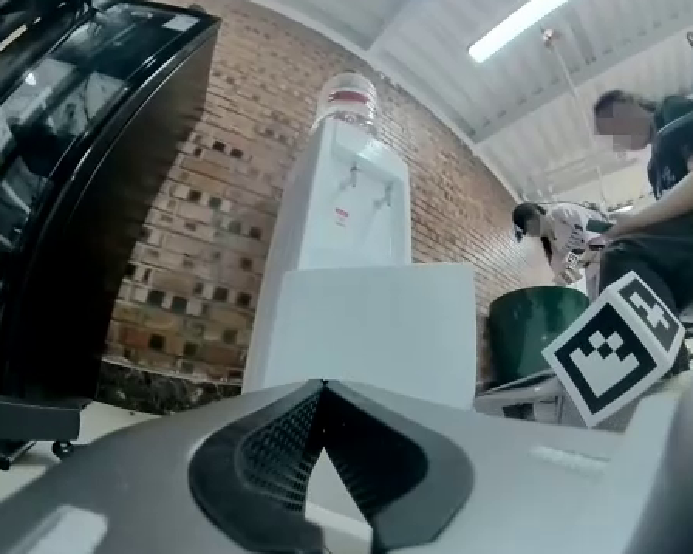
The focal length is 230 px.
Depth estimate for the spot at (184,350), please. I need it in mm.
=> 550 millimetres
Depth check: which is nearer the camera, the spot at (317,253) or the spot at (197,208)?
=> The spot at (317,253)
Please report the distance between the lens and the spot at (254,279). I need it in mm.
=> 711 millimetres
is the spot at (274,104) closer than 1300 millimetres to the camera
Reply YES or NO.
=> YES
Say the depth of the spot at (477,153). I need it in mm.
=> 2347 millimetres
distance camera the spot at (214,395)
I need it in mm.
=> 557 millimetres
